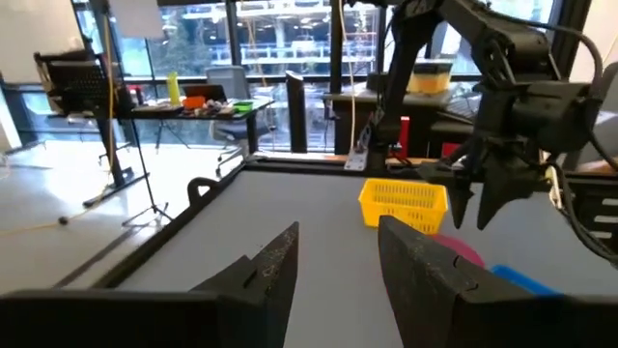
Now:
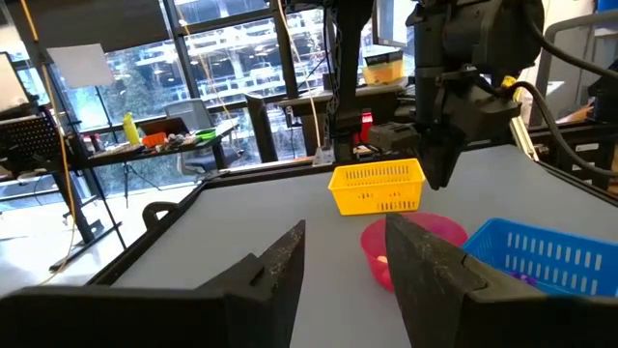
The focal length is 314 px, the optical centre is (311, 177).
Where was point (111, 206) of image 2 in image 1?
[144, 155]
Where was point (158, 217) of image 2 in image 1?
[200, 192]
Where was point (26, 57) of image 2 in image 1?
[86, 1]
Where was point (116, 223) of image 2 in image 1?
[146, 173]
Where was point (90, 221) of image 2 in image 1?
[123, 167]
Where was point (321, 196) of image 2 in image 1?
[348, 202]
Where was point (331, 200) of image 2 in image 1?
[358, 209]
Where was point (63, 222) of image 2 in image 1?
[98, 163]
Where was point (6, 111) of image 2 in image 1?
[66, 54]
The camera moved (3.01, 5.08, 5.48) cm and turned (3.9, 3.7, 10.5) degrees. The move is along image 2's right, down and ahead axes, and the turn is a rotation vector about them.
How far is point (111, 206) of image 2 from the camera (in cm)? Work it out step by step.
Same point in image 1: (144, 155)
Lens distortion: small
Corrected for the turn = (144, 155) rotated by (-3.9, -3.7, -10.5) degrees = (118, 210)
Shift in x = 118 - 111 = 7 px, too small to triangulate
Depth ≈ 350.2 cm
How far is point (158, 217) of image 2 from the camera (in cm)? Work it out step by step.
Same point in image 1: (200, 192)
Lens distortion: small
Corrected for the turn = (200, 192) rotated by (-3.9, -3.7, -10.5) degrees = (183, 237)
Shift in x = 183 - 158 = 25 px
Pixels from centre = 183 - 311 = -128 px
Depth = (focal length * move right - pixels from centre * move ahead) / shift = (314 * 3.01 - (-128) * 5.48) / 25 = (945.14 - (-701.44)) / 25 = 1646.58 / 25 = 65.9 cm
